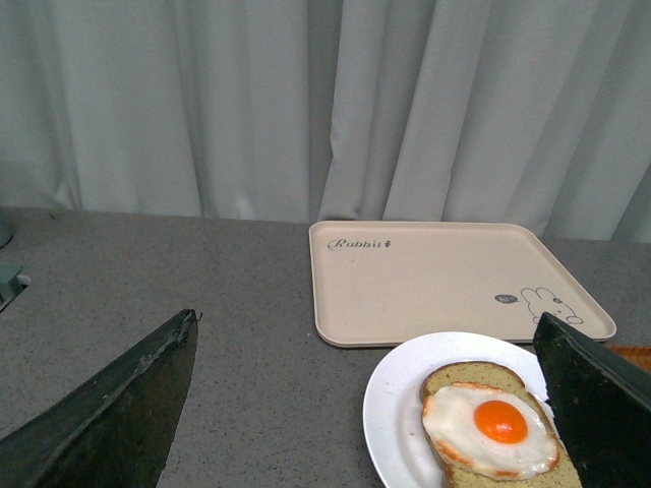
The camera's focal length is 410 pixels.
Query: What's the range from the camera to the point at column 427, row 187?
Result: Depth: 649 mm.
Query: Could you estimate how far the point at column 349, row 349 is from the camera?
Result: 460 mm.
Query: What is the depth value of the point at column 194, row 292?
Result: Roughly 524 mm from the viewpoint.
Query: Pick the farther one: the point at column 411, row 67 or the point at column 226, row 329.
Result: It would be the point at column 411, row 67.
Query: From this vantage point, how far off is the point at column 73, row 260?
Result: 566 mm from the camera.
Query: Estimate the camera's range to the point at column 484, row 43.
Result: I'd say 544 mm.
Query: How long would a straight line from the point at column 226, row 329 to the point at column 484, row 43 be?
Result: About 503 mm, straight-line.
